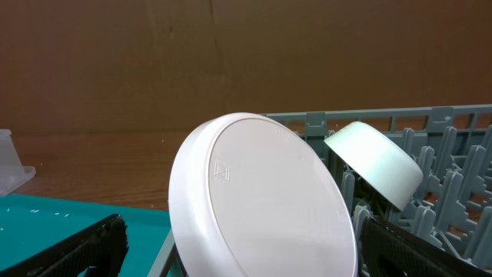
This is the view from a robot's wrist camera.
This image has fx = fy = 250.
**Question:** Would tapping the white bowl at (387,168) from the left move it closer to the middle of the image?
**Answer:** no

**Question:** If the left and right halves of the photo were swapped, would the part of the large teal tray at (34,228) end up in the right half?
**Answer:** yes

